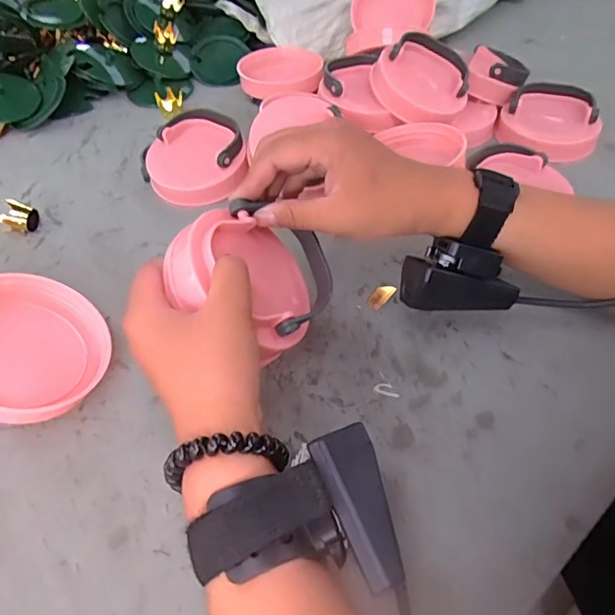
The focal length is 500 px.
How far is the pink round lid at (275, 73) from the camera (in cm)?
57.4
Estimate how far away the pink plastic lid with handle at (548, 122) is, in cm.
50.5
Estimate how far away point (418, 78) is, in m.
0.48
